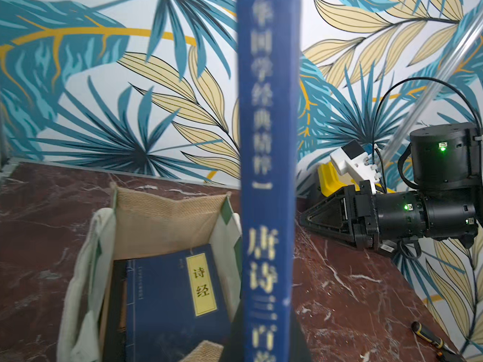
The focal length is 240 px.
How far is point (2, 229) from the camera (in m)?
0.449
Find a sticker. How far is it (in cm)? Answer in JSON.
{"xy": [197, 262], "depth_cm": 40.4}
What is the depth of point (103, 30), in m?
0.519
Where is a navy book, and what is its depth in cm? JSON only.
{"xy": [177, 315], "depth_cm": 33.9}
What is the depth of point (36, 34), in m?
0.489
